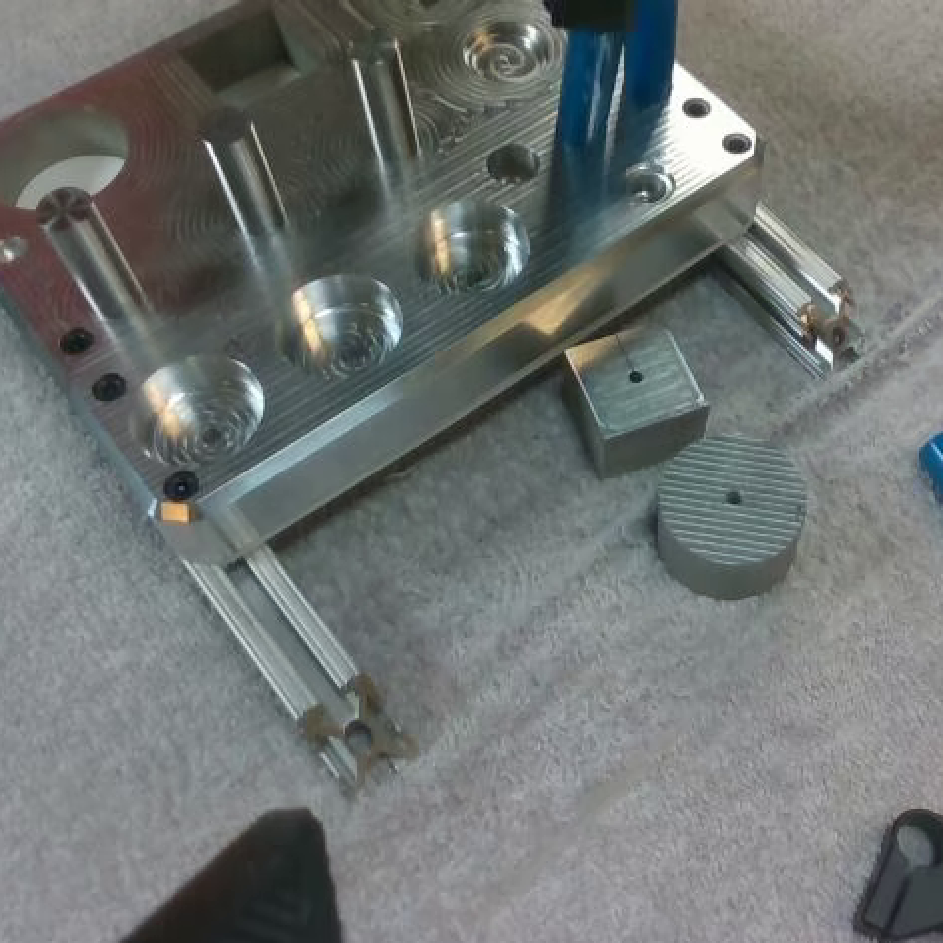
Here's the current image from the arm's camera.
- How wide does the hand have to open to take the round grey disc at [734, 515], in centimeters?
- 4.9 centimeters
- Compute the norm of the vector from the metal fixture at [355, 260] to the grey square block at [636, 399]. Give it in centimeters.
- 10.5 centimeters
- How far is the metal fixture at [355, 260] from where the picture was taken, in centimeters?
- 40.9 centimeters
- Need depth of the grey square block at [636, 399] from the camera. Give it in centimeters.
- 41.6 centimeters
